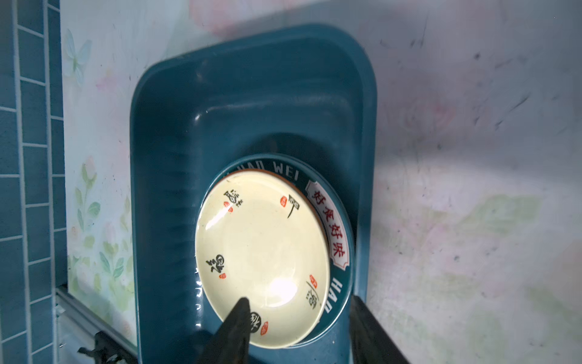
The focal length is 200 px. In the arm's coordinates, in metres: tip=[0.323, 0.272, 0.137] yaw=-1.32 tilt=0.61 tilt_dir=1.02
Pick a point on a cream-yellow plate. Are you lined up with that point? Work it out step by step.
Cream-yellow plate: pixel (262, 252)
Where the gripper would land, going straight down: (340, 248)
Error right in the image ≈ -0.073 m
Error up in the image ≈ -0.010 m
Image right, in the arm's axes = (cos(yaw), sin(yaw)) = (cos(-1.32), sin(-1.32)) = (0.248, -0.969)
Image up, in the arm's axes = (-sin(yaw), cos(yaw)) = (0.969, 0.248)
Move = error right * image right + error up * image up = -0.073 * (0.248, -0.969) + (-0.010) * (0.969, 0.248) = (-0.028, 0.068) m
Target = tip + move = (0.323, 0.272) + (-0.028, 0.068) = (0.295, 0.340) m
Length of the move = sqrt((-0.028)^2 + 0.068^2) = 0.074 m
Lined up (within 0.02 m)? 0.074 >= 0.02, so no
